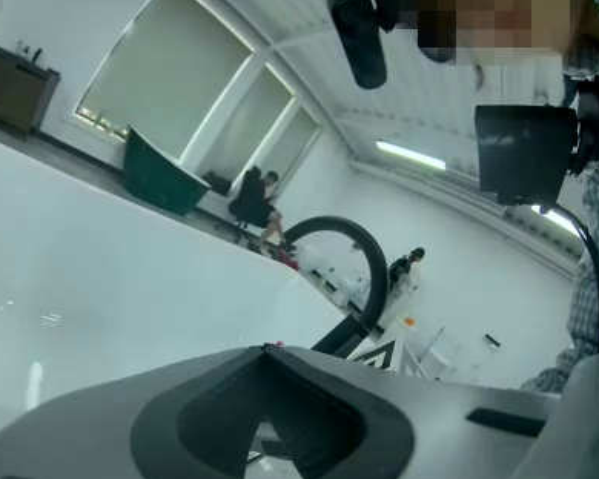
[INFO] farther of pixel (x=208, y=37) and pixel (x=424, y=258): Pixel (x=424, y=258)
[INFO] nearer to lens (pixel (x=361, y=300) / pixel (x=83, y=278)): Pixel (x=83, y=278)
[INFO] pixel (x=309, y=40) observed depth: 7.7 feet
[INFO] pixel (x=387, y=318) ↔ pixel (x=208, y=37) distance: 17.2 feet
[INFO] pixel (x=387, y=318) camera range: 13.0 feet
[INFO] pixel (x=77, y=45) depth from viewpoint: 4.5 feet
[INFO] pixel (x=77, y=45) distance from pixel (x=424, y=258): 19.4 feet
